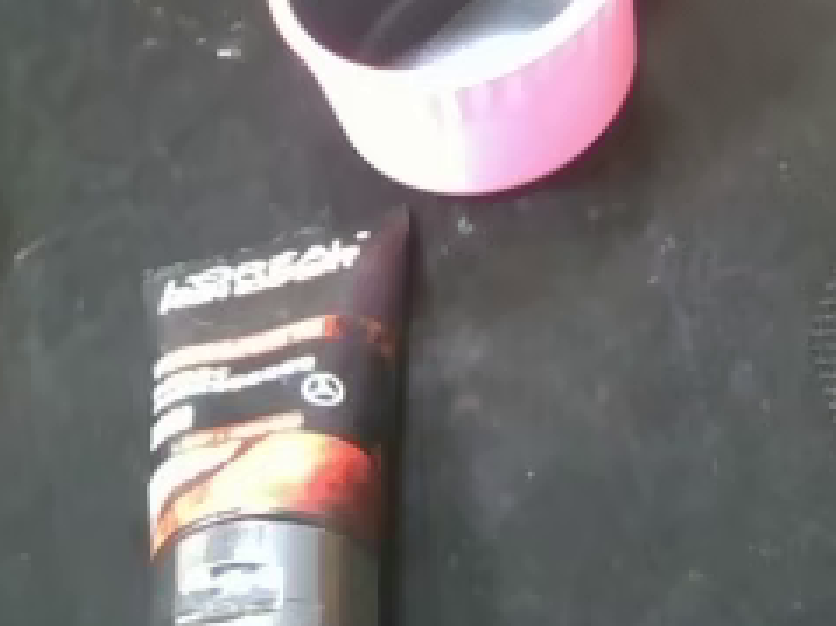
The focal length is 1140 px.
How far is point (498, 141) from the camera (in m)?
0.274
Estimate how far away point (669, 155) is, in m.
0.286
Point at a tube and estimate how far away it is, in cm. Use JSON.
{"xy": [281, 313], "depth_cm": 28.0}
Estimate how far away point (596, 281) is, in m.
0.278
